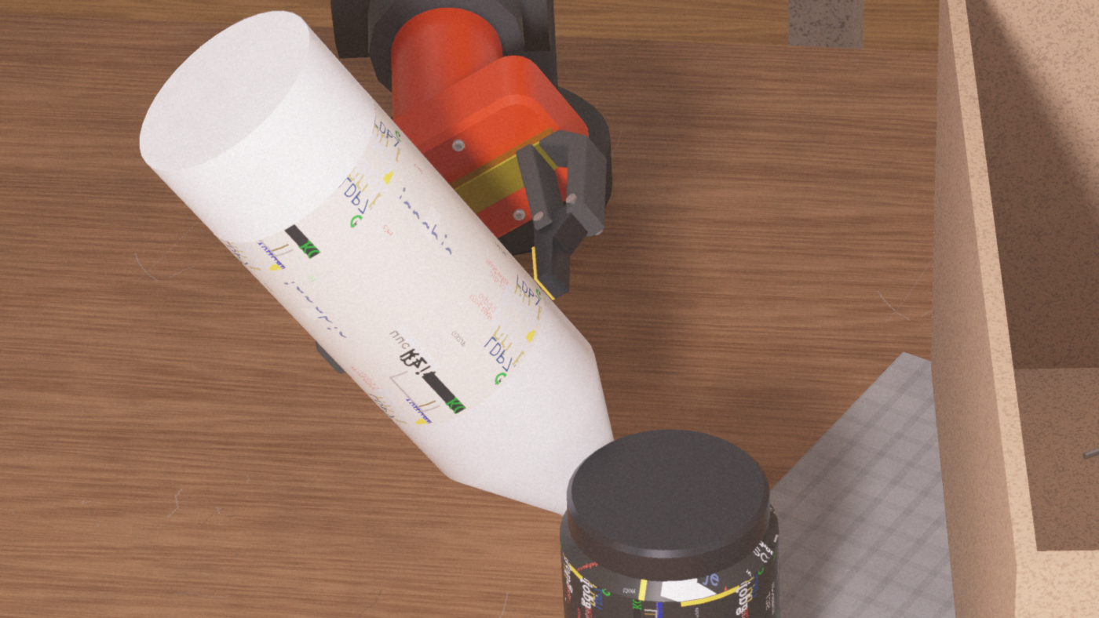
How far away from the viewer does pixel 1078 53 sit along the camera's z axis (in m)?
1.476

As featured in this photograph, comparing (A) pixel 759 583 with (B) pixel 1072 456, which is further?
(B) pixel 1072 456

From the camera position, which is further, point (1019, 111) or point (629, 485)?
point (1019, 111)

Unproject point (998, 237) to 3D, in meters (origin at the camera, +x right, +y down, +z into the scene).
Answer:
(0.196, -0.031, 1.532)

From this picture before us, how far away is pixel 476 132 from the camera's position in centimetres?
139.3

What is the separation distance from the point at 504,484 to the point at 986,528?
0.630 feet

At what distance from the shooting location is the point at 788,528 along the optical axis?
149.5 cm

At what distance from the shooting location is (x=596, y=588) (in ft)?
4.243

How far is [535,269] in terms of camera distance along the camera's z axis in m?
1.336

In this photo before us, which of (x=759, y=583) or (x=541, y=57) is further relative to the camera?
(x=541, y=57)

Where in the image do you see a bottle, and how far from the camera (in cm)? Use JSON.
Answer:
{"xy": [378, 259], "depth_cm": 126.7}

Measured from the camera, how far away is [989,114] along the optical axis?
58.84 inches

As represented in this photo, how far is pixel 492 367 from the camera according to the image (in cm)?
130.5

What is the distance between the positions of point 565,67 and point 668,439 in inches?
19.98

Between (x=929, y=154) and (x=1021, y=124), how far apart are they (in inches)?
8.93

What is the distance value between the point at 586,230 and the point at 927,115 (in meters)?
0.439

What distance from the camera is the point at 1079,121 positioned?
1.495 meters

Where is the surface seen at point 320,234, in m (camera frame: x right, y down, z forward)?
(-0.082, -0.027, 1.255)
